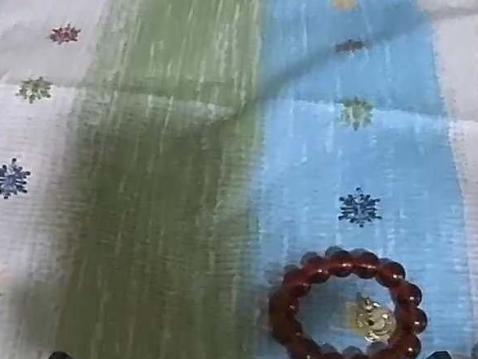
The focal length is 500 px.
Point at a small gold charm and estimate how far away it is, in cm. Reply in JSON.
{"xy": [369, 319], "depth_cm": 23.1}
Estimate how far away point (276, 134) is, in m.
0.27
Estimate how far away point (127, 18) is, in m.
0.31
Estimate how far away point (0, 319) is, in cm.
21.3
